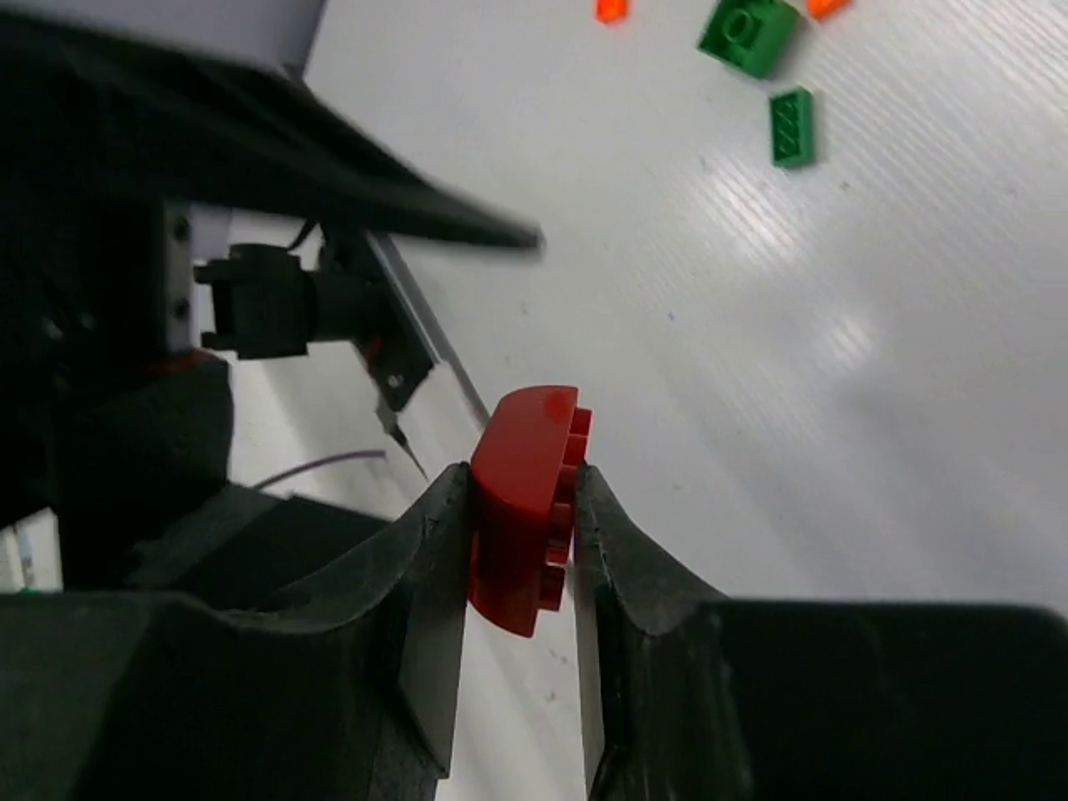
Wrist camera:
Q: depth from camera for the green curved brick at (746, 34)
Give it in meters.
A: Roughly 0.296 meters from the viewpoint.
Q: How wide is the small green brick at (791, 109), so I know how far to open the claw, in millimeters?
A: That'd be about 19 millimeters.
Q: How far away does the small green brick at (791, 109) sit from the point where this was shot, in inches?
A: I'd estimate 11.6 inches.
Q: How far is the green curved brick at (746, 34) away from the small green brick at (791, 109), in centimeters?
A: It's about 4.0 centimeters.
